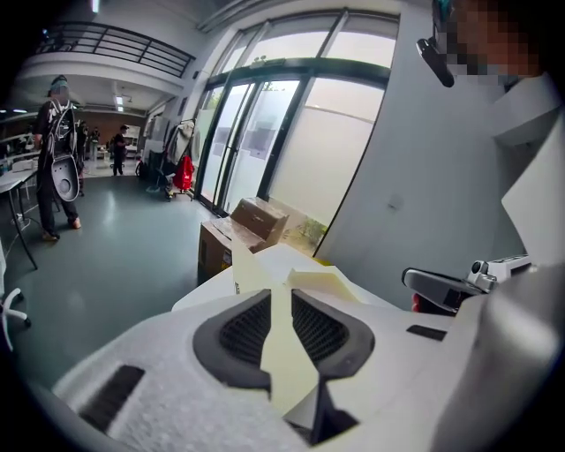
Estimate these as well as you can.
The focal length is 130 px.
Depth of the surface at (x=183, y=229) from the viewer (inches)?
Around 61.2 in.

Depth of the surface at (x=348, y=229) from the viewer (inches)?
Around 40.6 in.

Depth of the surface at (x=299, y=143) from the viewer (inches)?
Around 55.4 in.

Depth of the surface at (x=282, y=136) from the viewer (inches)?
Around 56.0 in.

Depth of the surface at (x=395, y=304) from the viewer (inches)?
Around 35.5 in.

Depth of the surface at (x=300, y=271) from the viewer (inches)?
Around 17.8 in.

